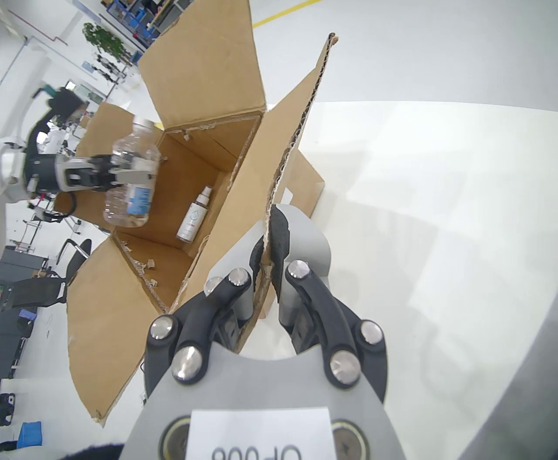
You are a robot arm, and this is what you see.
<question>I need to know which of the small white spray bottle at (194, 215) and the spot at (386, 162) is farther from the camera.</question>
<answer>That's the small white spray bottle at (194, 215).</answer>
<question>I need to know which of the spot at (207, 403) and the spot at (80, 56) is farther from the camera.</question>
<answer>That's the spot at (80, 56).</answer>
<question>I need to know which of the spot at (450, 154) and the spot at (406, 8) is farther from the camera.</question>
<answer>That's the spot at (406, 8).</answer>
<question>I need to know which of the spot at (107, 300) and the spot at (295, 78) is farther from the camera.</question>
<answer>That's the spot at (295, 78).</answer>
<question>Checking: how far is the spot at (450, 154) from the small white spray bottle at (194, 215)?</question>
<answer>~0.426 meters</answer>
